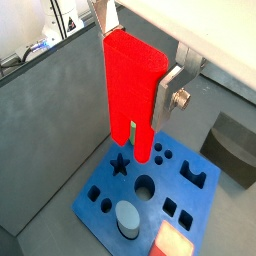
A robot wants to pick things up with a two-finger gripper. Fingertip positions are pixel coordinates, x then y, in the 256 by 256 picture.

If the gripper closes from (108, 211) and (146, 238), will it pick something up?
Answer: Yes

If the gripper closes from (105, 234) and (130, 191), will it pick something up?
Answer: Yes

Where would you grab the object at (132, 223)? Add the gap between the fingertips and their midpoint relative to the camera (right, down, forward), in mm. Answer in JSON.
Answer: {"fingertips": [[117, 236], [137, 207]], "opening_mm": 51, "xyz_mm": [5, 122, 275]}

